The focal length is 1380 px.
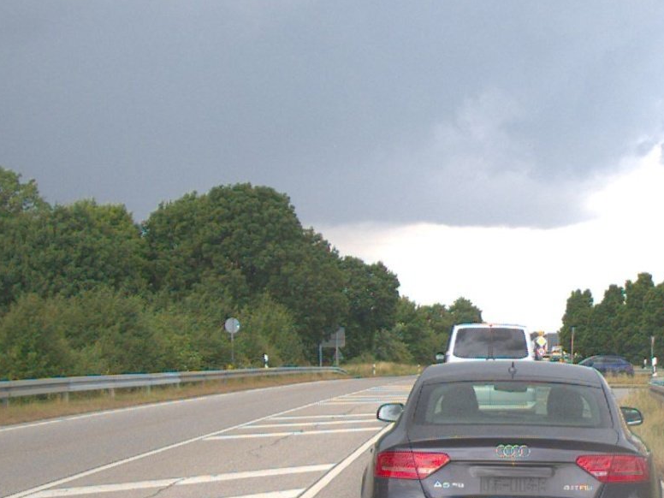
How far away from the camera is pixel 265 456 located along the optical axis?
1884cm

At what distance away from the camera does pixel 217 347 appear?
56.0 meters

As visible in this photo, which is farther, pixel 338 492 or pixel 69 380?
pixel 69 380

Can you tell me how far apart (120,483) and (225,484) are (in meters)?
1.14

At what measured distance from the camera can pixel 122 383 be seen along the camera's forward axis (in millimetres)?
36720

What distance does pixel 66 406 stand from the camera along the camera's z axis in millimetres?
31521

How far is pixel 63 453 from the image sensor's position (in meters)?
19.8

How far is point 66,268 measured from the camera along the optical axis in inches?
3236

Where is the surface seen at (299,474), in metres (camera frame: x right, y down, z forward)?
(-0.39, 2.53, 16.30)

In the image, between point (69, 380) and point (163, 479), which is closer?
point (163, 479)

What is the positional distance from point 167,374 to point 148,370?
4.51 m

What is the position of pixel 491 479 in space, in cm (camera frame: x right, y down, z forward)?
(87, 121, 749)

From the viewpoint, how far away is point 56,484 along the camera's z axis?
1509 cm

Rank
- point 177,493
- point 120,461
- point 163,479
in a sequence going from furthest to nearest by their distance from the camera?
point 120,461, point 163,479, point 177,493

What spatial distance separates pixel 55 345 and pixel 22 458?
17.8m

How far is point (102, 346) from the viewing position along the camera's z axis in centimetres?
4186

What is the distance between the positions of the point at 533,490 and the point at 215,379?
42468 millimetres

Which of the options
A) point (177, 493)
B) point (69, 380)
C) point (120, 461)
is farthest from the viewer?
point (69, 380)

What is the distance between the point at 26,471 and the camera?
1684 centimetres

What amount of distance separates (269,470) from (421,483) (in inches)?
376

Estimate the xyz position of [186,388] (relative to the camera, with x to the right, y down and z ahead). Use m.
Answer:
(-4.55, 4.20, 44.05)

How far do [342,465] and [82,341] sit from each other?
26.0m
